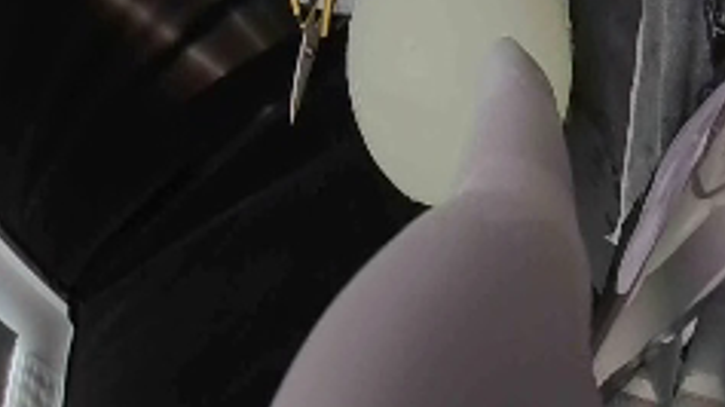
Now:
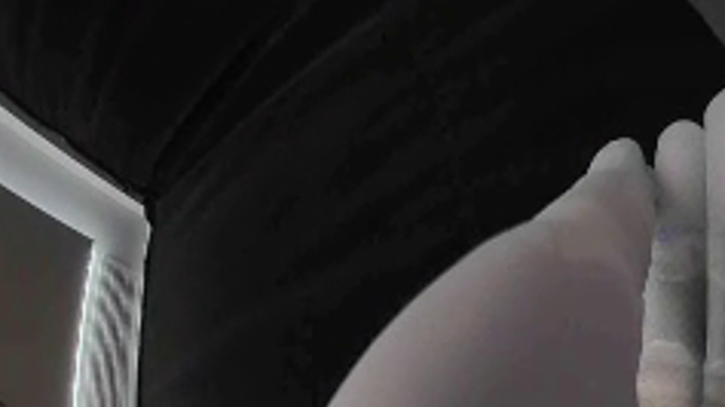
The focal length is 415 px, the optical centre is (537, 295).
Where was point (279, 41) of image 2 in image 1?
[215, 170]
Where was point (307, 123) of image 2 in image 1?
[239, 266]
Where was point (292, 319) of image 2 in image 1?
out of view
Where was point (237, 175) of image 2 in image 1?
[166, 300]
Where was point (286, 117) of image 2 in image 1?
[218, 253]
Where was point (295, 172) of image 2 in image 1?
[226, 313]
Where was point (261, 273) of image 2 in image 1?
out of view
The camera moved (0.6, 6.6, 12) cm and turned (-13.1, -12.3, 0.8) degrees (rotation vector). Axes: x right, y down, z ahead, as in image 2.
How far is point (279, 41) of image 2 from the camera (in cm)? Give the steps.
Match in image 1: (215, 170)
Lens distortion: too large to triangulate
Depth by eye ~ 107.5 cm
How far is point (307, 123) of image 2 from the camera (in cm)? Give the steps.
Match in image 1: (239, 266)
Lens distortion: too large to triangulate
Depth by eye ~ 92.7 cm
